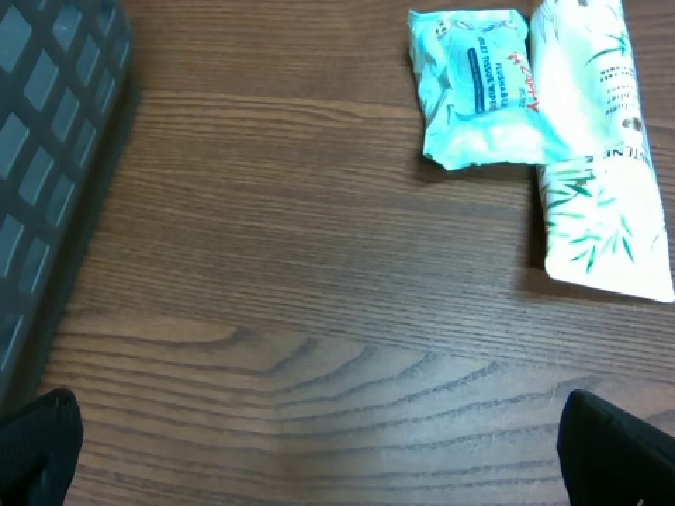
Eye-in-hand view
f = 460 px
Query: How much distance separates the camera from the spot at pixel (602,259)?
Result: 23.2 centimetres.
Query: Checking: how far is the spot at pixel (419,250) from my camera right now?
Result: 26.0 centimetres.
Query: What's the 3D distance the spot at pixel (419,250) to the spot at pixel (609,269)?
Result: 9.4 centimetres.
